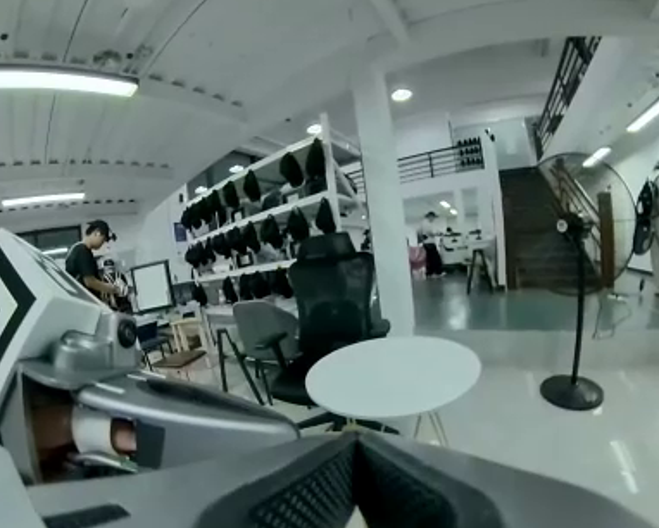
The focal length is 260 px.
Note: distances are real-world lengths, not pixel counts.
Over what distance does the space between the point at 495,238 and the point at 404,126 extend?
19.340 feet

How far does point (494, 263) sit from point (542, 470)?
3098 mm

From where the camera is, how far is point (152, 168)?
11.963 ft

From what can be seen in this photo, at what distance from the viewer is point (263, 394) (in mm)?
1903

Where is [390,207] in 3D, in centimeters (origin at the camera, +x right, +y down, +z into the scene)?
(48.3, -45.8, 205.6)

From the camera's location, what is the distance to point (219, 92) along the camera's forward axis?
2.462 metres

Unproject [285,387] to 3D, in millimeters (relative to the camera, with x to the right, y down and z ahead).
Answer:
(-208, 547, 1088)

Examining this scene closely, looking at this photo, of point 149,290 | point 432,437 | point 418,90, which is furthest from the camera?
point 418,90

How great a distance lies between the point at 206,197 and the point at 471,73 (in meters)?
6.110

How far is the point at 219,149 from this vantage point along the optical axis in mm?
3278

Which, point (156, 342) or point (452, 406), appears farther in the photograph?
point (156, 342)

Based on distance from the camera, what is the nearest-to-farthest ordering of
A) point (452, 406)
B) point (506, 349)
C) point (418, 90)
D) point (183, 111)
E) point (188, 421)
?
point (188, 421)
point (452, 406)
point (506, 349)
point (183, 111)
point (418, 90)

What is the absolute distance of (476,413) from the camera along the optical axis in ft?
3.999

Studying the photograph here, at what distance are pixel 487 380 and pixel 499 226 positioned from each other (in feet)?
8.175

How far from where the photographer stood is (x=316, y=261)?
4.962ft

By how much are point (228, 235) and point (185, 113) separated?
1.651 metres

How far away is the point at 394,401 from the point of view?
19.71 inches

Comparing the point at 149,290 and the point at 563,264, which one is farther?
the point at 563,264

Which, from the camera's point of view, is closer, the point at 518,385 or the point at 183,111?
the point at 518,385

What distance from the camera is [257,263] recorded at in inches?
94.16

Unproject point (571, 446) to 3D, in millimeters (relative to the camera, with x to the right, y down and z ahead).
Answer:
(1147, 841, 734)

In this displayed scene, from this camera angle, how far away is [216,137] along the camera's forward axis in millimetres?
3201

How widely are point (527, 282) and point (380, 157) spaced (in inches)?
111.66
